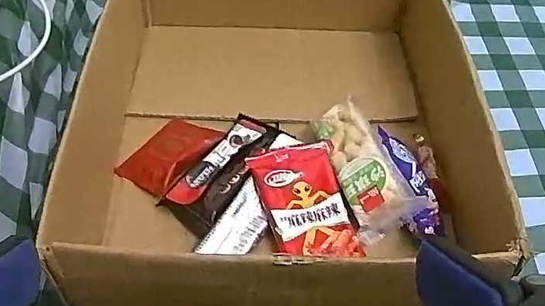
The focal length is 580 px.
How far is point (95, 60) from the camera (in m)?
0.422
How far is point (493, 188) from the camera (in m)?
0.337
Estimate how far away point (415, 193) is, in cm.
40.7
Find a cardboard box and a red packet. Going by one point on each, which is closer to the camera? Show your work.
Cardboard box: at (210, 33), depth ≈ 58.9 cm
Red packet: at (176, 145), depth ≈ 46.6 cm
Comparison: 46.6 < 58.9
Closer to the camera: red packet
